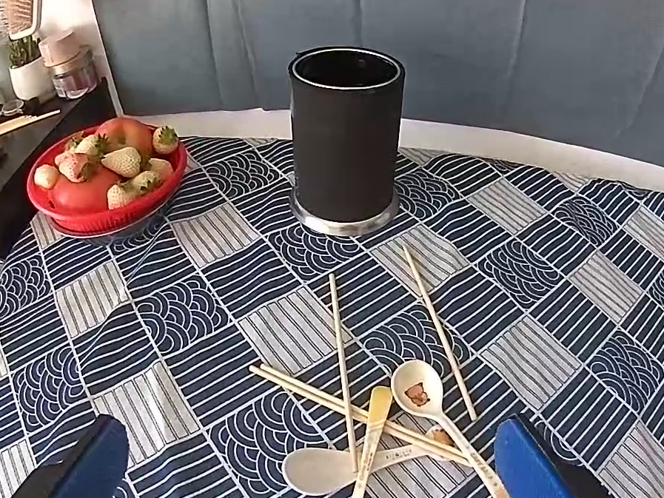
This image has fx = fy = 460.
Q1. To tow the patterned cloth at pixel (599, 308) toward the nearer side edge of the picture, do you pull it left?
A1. No

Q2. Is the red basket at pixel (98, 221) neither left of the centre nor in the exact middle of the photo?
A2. No

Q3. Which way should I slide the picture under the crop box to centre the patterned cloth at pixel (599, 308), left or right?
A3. Left

